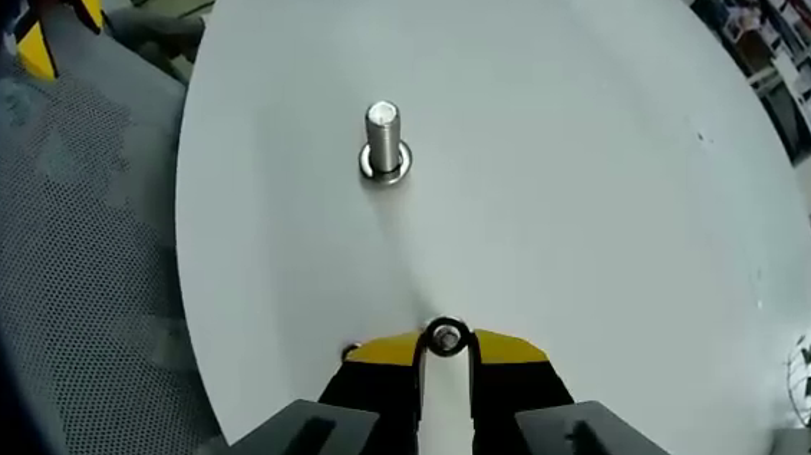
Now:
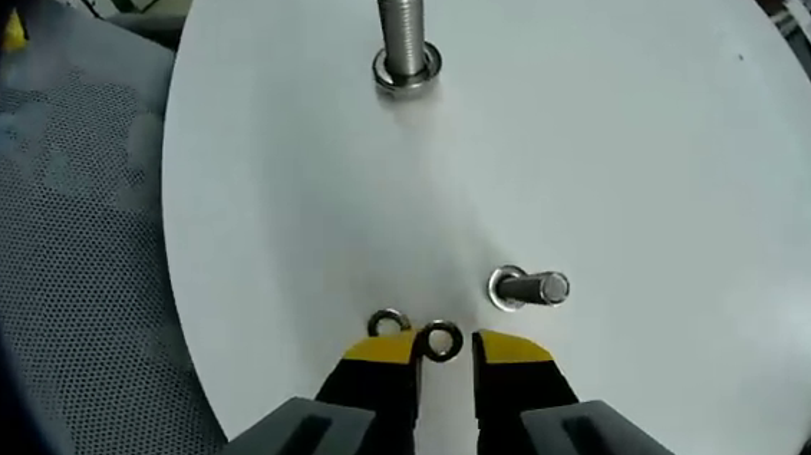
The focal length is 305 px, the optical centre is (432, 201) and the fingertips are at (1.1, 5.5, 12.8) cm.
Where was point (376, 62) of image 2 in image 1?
[361, 154]
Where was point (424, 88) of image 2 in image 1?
[397, 182]
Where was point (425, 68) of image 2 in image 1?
[400, 165]
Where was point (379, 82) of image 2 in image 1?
[362, 171]
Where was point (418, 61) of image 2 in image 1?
[394, 162]
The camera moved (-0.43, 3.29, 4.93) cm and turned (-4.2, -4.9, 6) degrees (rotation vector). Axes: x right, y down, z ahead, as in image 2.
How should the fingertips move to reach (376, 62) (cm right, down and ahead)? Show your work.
Match in image 1: (361, 154)
Lens distortion: too large to triangulate
Depth ≈ 15.2 cm
Right of the camera ≈ -3.0 cm
Down from the camera ≈ -7.6 cm
Offset = (right, down, depth) − fingertips = (-3.0, -7.6, 15.2) − (1.1, 5.5, 12.8) = (-4.1, -13.1, 2.4) cm
Between the fingers? no
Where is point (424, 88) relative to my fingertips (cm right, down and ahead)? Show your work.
Match in image 1: (397, 182)
Lens distortion: too large to triangulate
Depth ≈ 15.1 cm
Right of the camera ≈ -0.4 cm
Down from the camera ≈ -5.9 cm
Offset = (right, down, depth) − fingertips = (-0.4, -5.9, 15.1) − (1.1, 5.5, 12.8) = (-1.5, -11.4, 2.3) cm
Between the fingers? no
